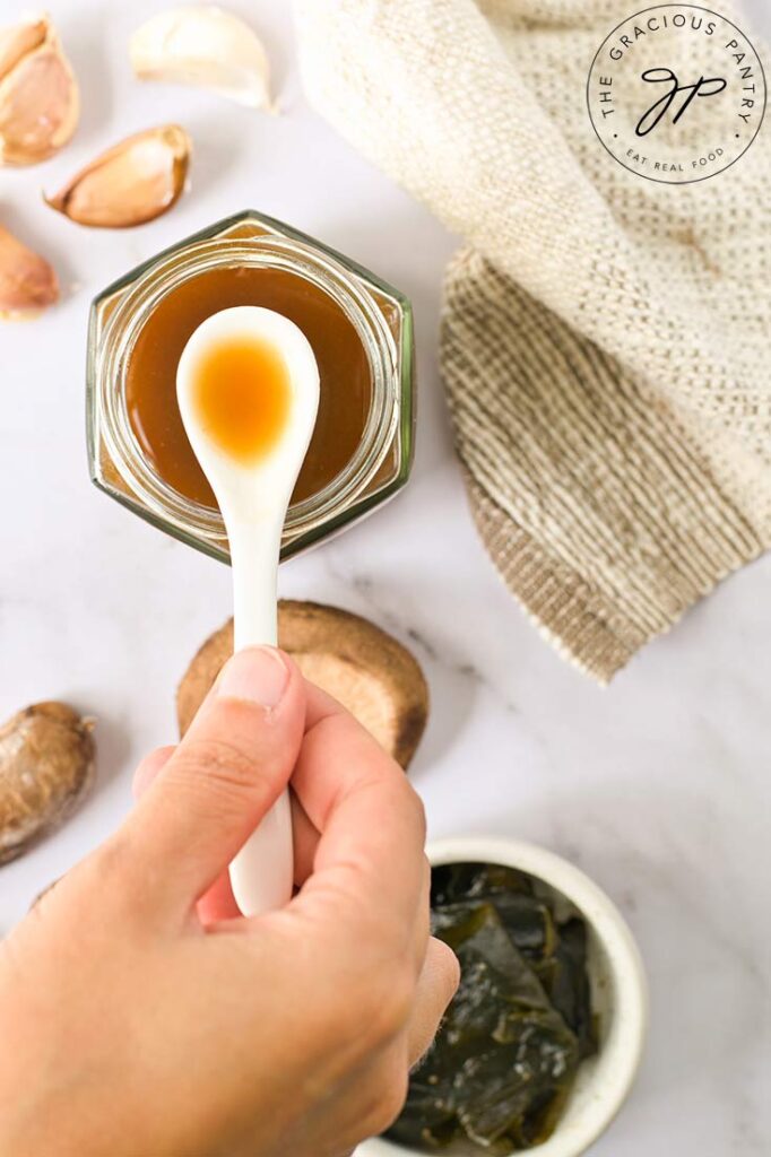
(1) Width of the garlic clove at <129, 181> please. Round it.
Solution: About 2 centimeters.
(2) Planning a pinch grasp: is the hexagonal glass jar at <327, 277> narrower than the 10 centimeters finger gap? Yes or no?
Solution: Yes
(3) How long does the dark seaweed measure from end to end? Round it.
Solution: close to 7 centimeters
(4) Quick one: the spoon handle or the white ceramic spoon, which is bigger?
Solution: the white ceramic spoon
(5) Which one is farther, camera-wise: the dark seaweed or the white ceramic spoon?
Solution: The dark seaweed is further.
